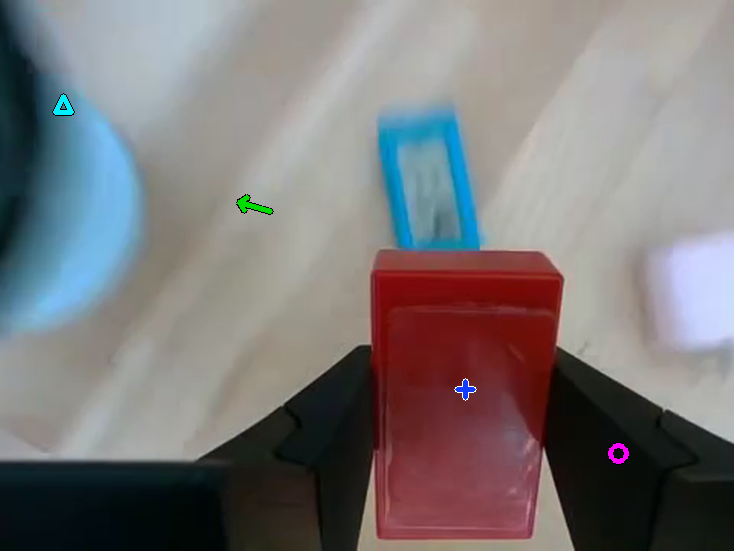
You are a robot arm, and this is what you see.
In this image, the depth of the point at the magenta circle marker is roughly 6.4cm.
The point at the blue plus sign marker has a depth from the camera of 8.7cm.
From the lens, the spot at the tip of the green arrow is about 21.4cm away.
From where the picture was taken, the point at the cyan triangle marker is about 20.6cm away.
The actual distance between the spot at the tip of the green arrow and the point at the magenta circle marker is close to 18.2cm.
